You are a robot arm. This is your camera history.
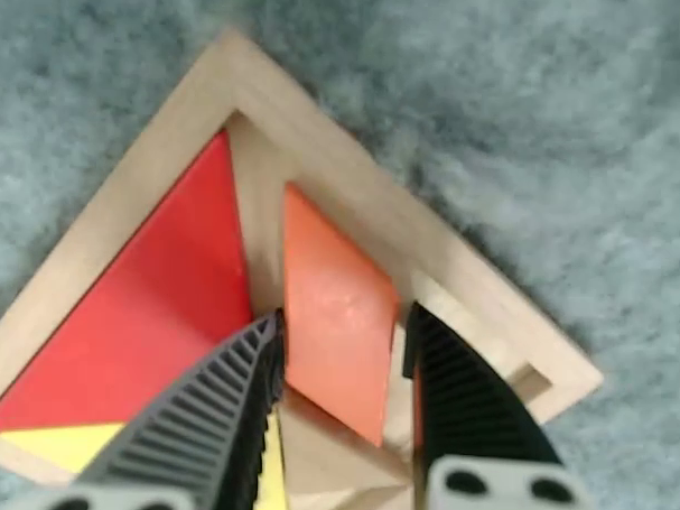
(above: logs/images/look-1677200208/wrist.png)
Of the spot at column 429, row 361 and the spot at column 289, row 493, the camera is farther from the spot at column 289, row 493.
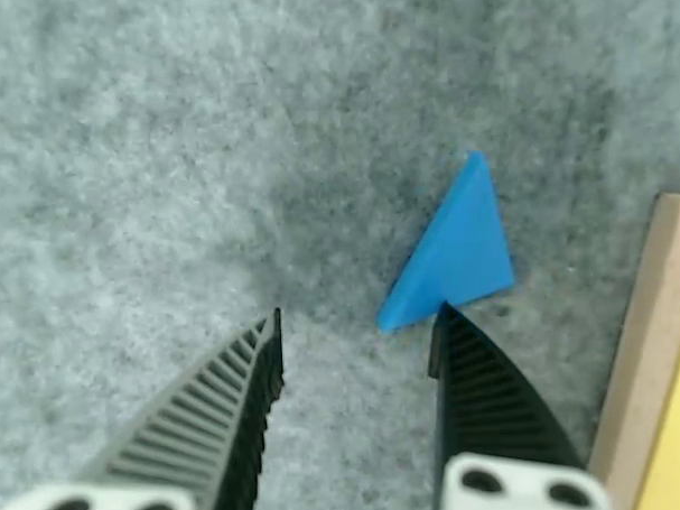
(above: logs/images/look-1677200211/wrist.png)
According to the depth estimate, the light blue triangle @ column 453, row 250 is 5 inches from the camera.
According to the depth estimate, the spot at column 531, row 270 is 5 inches from the camera.
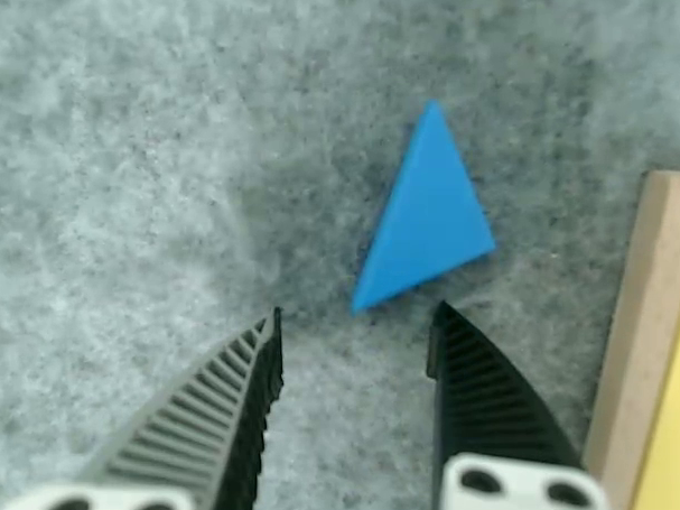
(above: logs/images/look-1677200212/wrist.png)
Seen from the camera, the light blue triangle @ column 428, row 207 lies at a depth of 4 inches.
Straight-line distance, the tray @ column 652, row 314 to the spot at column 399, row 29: 3 inches.
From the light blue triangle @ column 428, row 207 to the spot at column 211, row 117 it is 2 inches.
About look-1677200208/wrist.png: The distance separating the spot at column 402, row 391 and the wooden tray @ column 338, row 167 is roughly 3 inches.
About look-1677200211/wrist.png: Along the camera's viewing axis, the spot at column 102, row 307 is 5 inches out.
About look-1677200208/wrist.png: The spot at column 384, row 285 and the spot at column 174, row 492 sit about 2 inches from each other.
